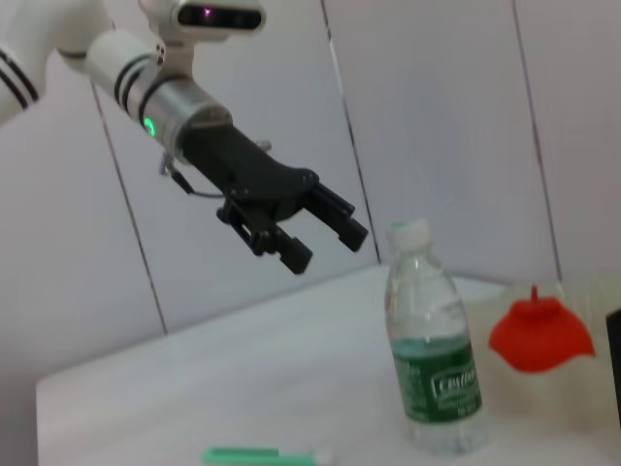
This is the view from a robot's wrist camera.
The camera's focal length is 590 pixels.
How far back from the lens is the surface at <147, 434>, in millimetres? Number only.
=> 587
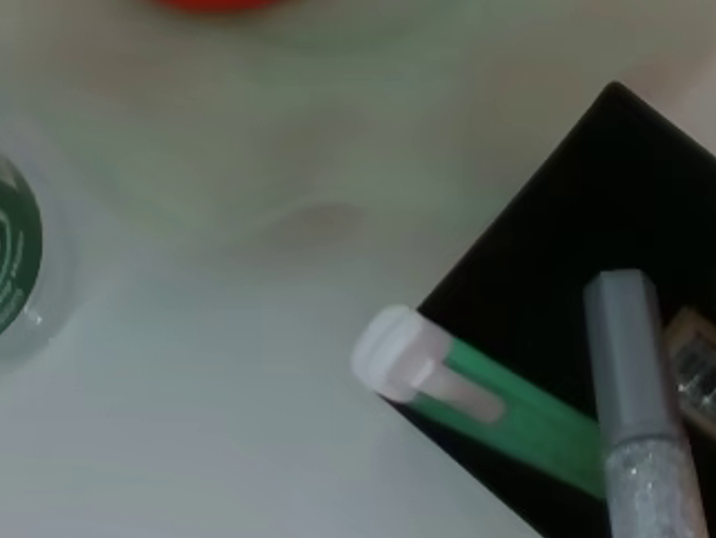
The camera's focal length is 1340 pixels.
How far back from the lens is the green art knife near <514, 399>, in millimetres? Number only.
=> 255
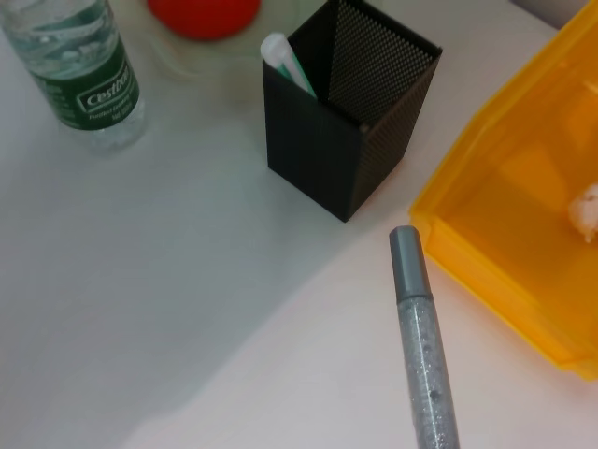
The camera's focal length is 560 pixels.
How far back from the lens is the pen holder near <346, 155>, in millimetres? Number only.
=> 320
